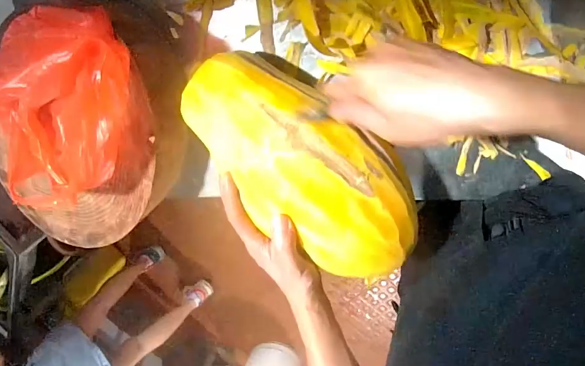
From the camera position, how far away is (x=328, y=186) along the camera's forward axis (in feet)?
1.228

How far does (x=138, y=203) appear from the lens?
0.525m

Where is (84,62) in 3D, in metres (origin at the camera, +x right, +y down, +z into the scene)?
(-0.213, -0.130, 0.348)

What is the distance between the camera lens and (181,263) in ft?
6.138

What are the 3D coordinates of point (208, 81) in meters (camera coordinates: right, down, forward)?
(-0.091, -0.113, 0.414)

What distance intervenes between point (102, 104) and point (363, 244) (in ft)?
1.027

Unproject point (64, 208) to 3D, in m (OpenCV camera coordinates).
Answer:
(-0.389, 0.030, 0.583)

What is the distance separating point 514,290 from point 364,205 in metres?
0.231

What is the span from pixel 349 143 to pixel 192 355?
6.233ft

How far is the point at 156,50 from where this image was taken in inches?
19.13

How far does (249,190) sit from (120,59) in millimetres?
202

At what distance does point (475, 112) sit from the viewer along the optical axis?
235 mm

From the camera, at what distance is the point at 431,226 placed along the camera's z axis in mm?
520

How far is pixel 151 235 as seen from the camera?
1910 mm

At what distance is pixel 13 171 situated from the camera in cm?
46.2

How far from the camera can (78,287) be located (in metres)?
1.718
